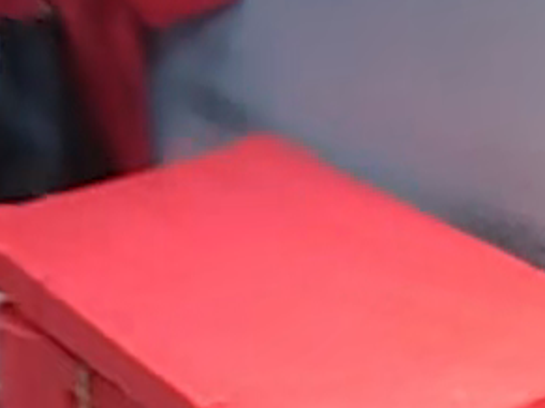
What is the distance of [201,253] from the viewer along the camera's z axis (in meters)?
0.863

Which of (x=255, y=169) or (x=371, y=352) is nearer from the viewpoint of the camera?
(x=371, y=352)

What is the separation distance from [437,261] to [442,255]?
12 millimetres

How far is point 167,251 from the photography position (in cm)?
87.0

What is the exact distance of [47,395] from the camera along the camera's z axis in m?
0.874

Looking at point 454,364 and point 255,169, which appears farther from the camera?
point 255,169

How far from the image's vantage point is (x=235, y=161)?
3.193ft

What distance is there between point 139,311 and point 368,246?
0.542 ft

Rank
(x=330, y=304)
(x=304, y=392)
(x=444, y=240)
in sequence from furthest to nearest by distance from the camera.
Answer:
1. (x=444, y=240)
2. (x=330, y=304)
3. (x=304, y=392)

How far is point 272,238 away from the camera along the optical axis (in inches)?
34.05

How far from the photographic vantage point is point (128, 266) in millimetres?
862

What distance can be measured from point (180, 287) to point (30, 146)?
15.95 inches

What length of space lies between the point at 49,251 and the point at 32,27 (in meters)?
0.337

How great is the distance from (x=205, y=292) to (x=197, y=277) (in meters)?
0.019

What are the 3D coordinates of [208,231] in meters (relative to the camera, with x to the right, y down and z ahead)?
(-0.044, 0.019, 0.881)

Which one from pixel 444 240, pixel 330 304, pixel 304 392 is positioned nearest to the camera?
pixel 304 392

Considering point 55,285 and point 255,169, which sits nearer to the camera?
point 55,285

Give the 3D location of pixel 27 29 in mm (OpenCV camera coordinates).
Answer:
(-222, -159, 1157)

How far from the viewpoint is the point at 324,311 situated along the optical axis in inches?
31.42

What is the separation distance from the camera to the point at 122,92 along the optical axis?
3.605ft

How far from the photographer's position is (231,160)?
0.977 meters

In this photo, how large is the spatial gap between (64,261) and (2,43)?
0.380m

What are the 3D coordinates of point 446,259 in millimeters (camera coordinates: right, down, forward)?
(121, 38, 882)
